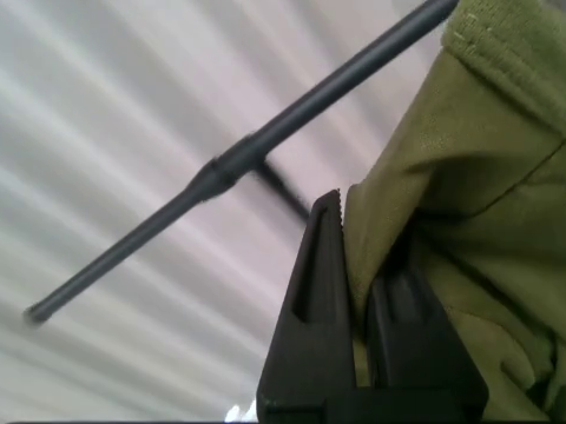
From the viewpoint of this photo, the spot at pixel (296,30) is 941 mm away.
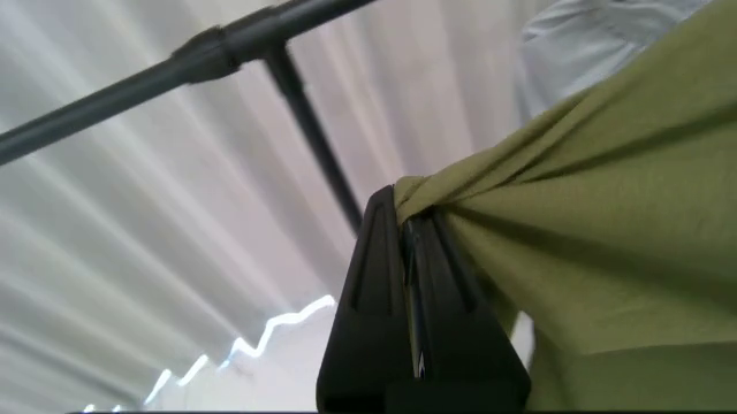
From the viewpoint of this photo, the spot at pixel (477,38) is 1003 mm away.
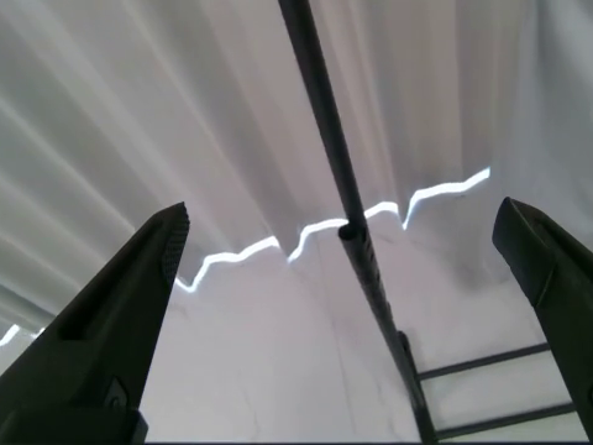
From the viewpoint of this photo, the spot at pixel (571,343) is 111 mm away.
